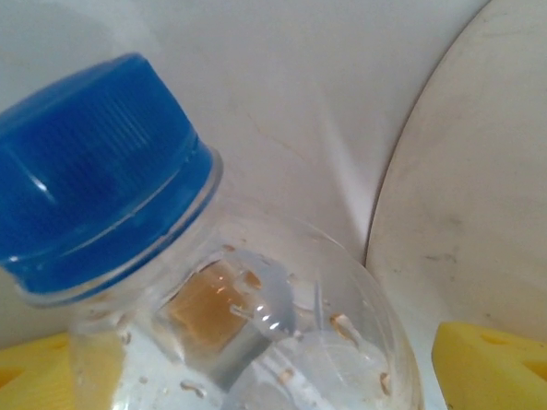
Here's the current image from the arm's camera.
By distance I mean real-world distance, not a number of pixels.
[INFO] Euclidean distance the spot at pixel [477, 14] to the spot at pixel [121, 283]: 5.6 inches
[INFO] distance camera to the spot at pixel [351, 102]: 4.3 inches
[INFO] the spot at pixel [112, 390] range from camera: 3.0 inches
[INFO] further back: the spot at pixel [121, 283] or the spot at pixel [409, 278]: the spot at pixel [409, 278]
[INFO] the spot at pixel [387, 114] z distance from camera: 4.7 inches
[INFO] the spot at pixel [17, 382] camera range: 2.5 inches
